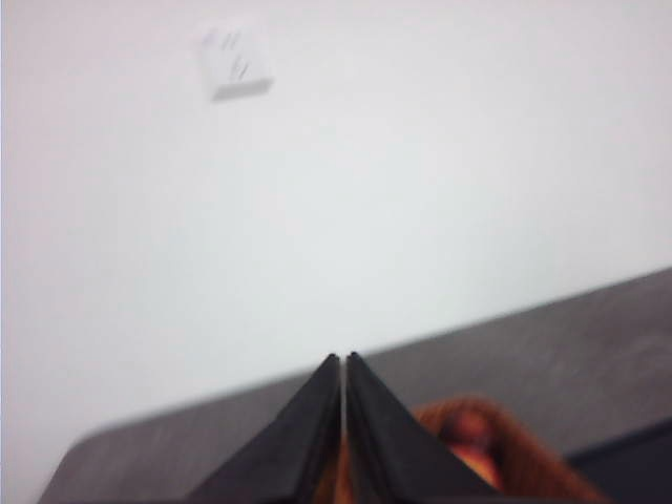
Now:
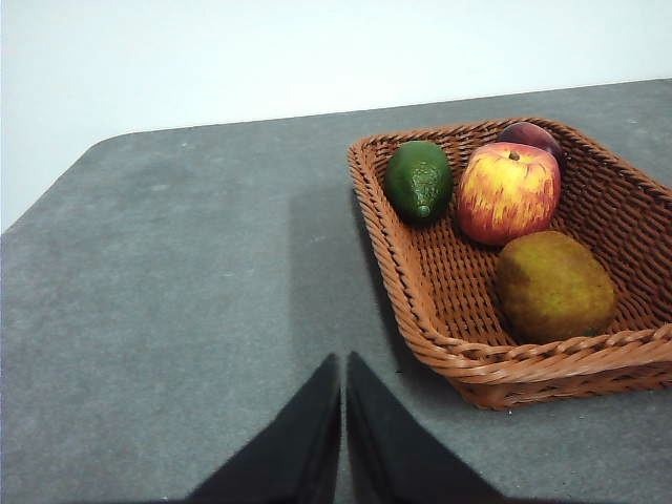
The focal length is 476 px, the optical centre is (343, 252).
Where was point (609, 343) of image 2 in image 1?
out of view
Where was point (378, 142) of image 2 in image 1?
hidden
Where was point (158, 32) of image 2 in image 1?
[131, 340]
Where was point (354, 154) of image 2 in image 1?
hidden
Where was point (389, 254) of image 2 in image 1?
out of view
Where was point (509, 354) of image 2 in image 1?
out of view
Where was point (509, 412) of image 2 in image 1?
out of view
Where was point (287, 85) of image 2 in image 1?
[250, 361]
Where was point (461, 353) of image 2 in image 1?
out of view
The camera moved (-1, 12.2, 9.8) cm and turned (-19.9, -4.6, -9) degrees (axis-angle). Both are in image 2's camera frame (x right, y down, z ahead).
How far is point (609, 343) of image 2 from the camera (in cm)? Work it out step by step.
Same point in image 1: out of view, so can't triangulate
Depth ≈ 20.1 cm
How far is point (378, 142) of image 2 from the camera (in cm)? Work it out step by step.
Same point in image 1: hidden, so can't triangulate
Depth ≈ 42.7 cm
